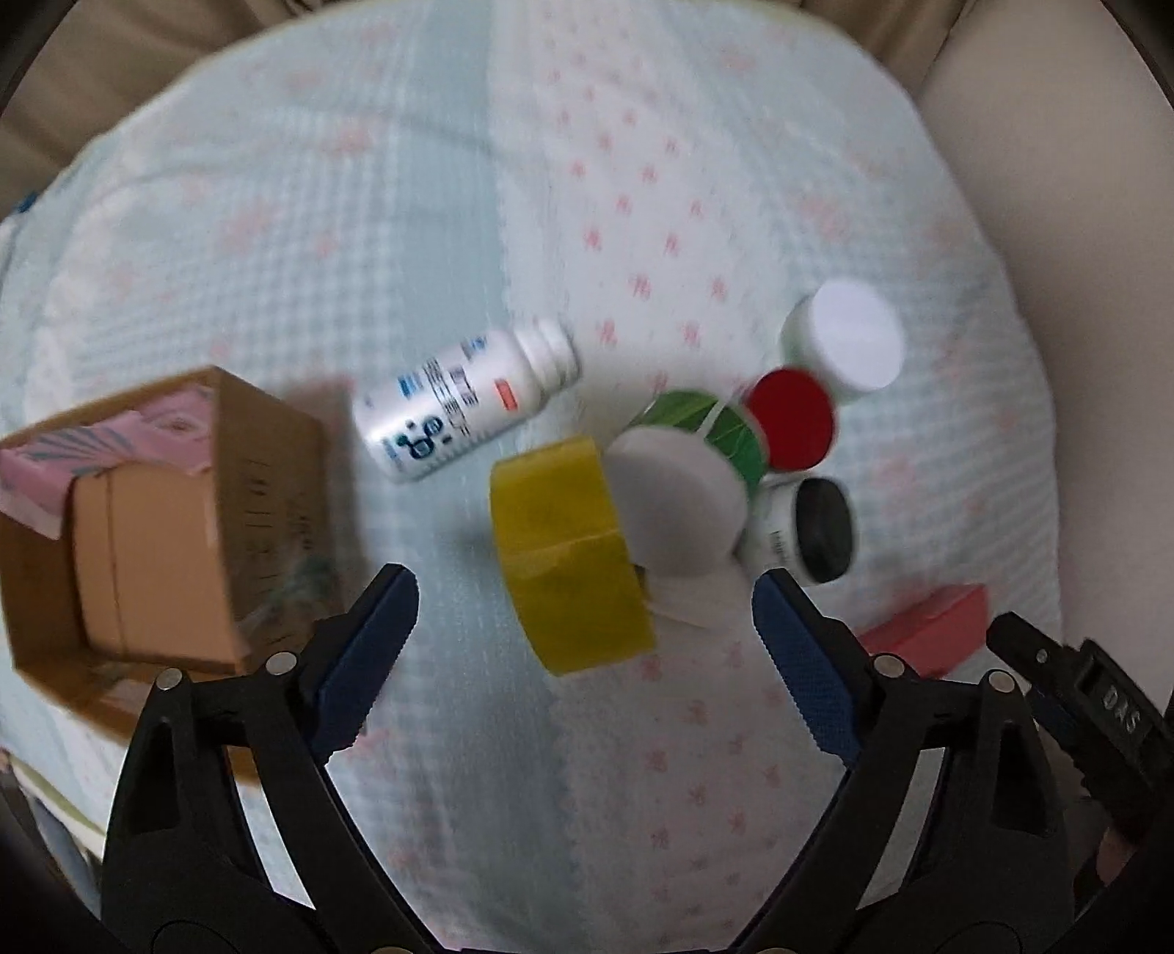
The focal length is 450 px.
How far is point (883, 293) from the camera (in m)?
0.258
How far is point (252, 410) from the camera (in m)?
0.148
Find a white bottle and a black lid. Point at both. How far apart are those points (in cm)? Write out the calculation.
White bottle: at (459, 404), depth: about 19.0 cm
Black lid: at (826, 529), depth: about 18.5 cm
Offset in the image plane: about 17.5 cm
Depth offset = 19.0 - 18.5 = 0.5 cm
Distance = sqrt(offset in the image plane^2 + depth offset^2) = sqrt(17.5^2 + 0.5^2) = 17.5 cm
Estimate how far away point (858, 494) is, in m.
0.231
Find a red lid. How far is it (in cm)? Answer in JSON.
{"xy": [793, 419], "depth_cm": 20.2}
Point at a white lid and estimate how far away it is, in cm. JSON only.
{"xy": [679, 489], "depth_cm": 15.8}
